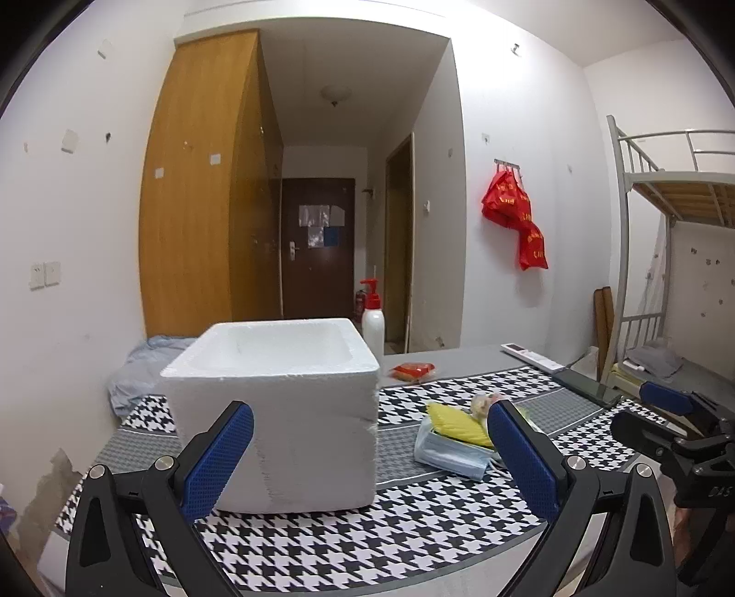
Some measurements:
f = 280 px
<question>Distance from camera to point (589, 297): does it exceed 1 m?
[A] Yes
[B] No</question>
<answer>A</answer>
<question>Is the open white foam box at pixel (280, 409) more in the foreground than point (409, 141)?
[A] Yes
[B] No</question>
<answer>A</answer>
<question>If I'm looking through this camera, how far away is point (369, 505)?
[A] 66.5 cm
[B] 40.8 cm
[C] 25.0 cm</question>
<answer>C</answer>
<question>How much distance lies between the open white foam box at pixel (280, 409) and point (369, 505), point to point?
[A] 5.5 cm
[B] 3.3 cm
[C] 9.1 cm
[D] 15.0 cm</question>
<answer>D</answer>
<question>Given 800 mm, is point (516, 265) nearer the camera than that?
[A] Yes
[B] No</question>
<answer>B</answer>
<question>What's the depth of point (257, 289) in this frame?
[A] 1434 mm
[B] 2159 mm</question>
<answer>B</answer>
